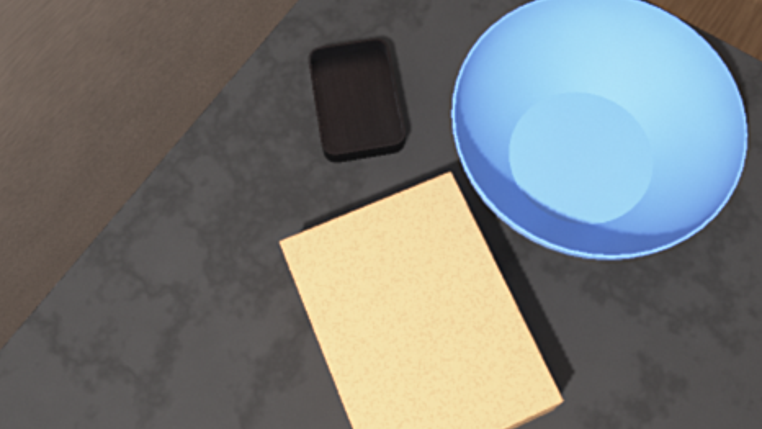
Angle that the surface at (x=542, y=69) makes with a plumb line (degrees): 43
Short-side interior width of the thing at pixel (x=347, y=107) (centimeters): 7.0
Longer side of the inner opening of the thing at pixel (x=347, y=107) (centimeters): 10.4
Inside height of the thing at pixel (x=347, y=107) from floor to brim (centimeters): 1.7
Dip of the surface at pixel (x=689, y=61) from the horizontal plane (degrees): 65
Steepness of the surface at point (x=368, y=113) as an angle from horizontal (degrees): 0
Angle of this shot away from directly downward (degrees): 20
